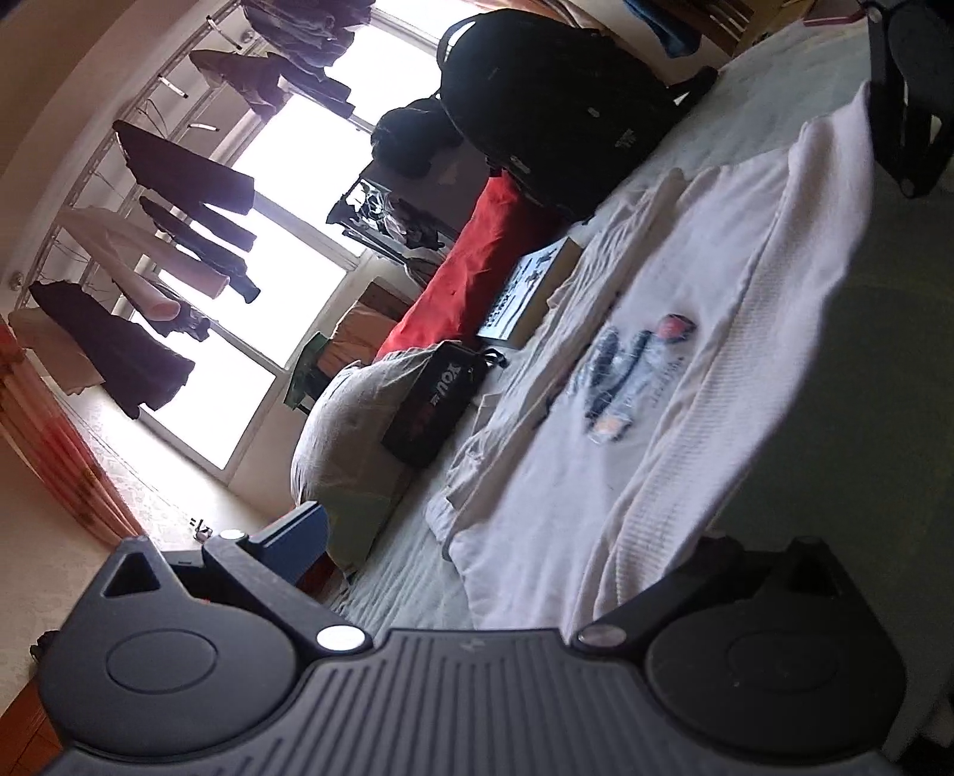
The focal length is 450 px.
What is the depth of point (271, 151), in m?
2.35
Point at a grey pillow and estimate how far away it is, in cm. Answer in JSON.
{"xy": [352, 430], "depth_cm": 78.1}
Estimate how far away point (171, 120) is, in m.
1.68
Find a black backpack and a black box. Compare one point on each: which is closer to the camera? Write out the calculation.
Black backpack: pixel (623, 139), depth ≈ 63.5 cm
Black box: pixel (430, 402), depth ≈ 71.6 cm
Compare the depths: 63.5 < 71.6
Closer: black backpack
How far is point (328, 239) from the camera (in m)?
2.50
